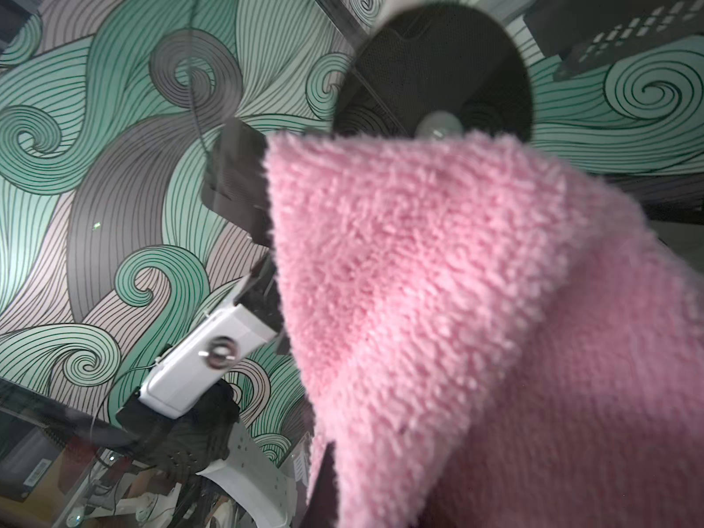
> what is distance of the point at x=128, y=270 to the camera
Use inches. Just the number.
25.6
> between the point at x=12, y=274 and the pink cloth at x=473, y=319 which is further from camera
point at x=12, y=274
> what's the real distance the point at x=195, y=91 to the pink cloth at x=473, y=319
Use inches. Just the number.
29.8
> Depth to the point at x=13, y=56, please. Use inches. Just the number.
20.8
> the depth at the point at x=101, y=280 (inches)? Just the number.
25.1
